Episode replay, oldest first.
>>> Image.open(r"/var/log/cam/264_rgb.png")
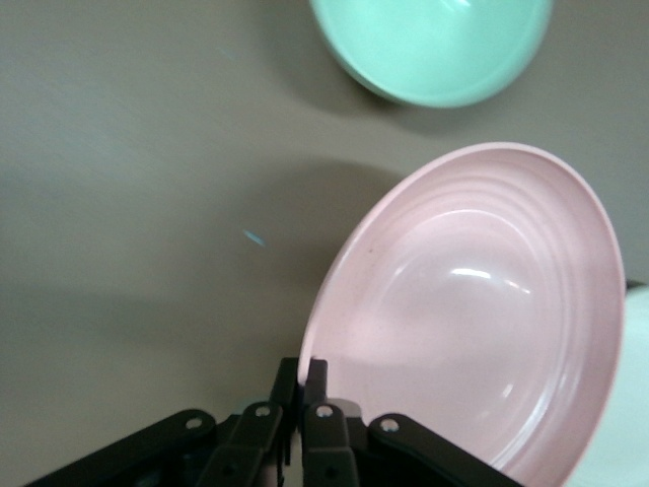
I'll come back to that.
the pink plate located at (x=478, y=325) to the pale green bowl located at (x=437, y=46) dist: 17.9 cm
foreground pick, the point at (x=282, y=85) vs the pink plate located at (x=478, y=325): the pink plate located at (x=478, y=325)
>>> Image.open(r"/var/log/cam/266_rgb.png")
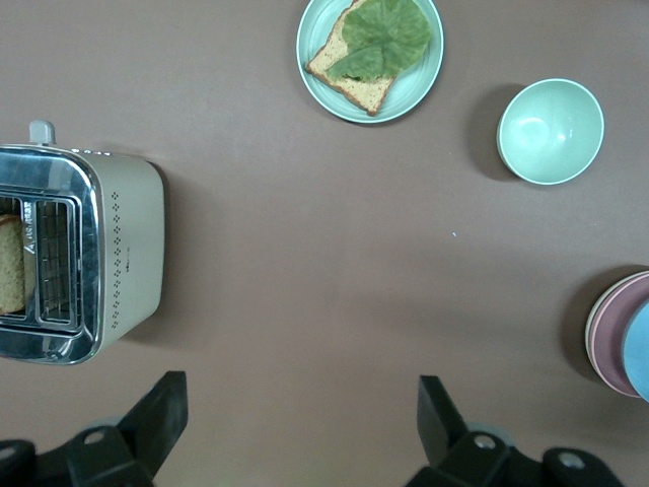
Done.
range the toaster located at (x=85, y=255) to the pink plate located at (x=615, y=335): 70.6 cm
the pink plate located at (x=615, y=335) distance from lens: 56.2 cm
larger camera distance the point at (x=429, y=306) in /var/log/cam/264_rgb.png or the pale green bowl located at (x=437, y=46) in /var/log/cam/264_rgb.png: the pale green bowl located at (x=437, y=46) in /var/log/cam/264_rgb.png
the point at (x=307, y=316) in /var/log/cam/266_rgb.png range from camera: 61.7 cm
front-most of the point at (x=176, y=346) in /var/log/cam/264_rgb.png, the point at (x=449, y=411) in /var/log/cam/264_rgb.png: the point at (x=449, y=411) in /var/log/cam/264_rgb.png
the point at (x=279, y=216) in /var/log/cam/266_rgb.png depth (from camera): 59.4 cm
